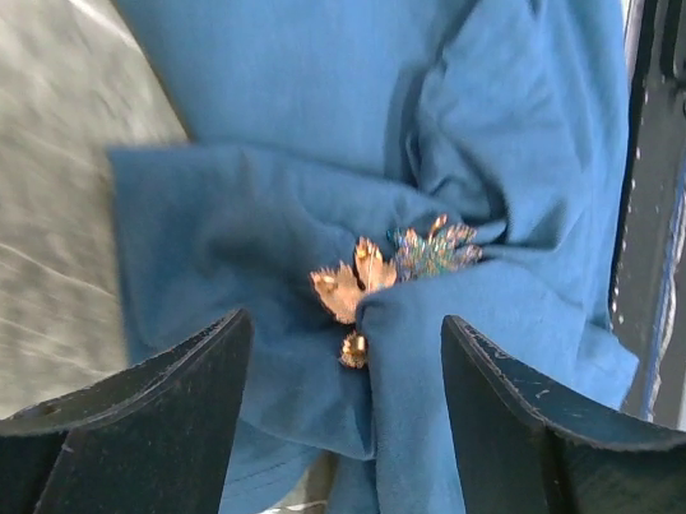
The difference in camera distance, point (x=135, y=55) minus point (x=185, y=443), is 0.066 meters.
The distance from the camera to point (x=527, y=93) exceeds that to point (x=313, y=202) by 0.040 meters.
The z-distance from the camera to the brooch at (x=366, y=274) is 0.174 meters.
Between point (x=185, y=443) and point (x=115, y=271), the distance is 0.087 meters.
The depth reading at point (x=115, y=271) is 0.166 meters.
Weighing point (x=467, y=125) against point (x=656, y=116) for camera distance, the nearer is point (x=467, y=125).
